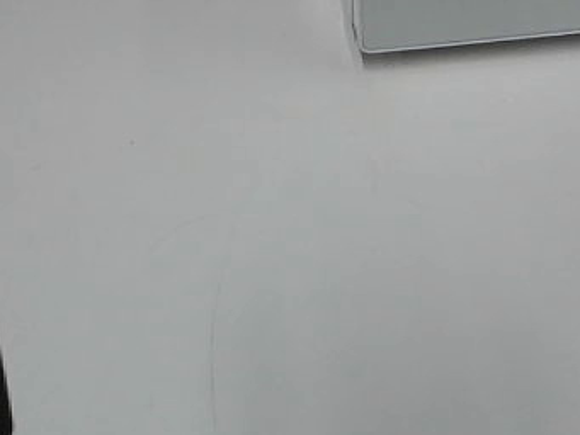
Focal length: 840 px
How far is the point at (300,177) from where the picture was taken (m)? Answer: Around 0.409 m.
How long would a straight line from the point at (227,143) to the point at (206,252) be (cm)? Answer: Around 7.1 cm.
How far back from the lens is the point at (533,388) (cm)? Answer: Around 32.3 cm.
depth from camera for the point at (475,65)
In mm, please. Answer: Around 444 mm.
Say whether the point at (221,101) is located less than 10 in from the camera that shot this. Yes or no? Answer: No.
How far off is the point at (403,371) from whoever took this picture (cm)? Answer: Around 33.5 cm.
